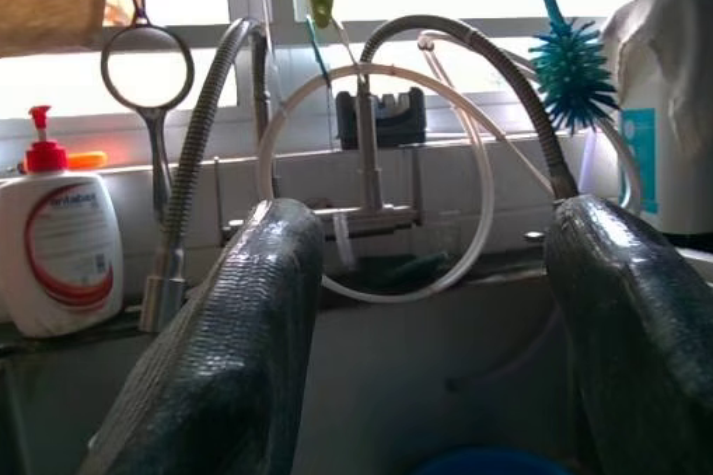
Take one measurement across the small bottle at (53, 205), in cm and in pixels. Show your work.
Real size: about 18.2 cm
Opposite edges: (45, 107), (65, 332)
Size in pixels = sqrt((65 - 45)^2 + (332 - 107)^2) = 226 px
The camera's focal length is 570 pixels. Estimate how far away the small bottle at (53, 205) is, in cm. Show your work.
Distance from the camera = focal length * real size / size in pixels = 570 * 18.2 / 226 = 45.9 cm
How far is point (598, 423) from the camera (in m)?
0.080
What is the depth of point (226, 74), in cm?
37.8
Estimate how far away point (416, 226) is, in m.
0.548
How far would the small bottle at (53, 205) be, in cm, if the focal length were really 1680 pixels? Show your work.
Distance from the camera = focal length * real size / size in pixels = 1680 * 18.2 / 226 = 135.3 cm
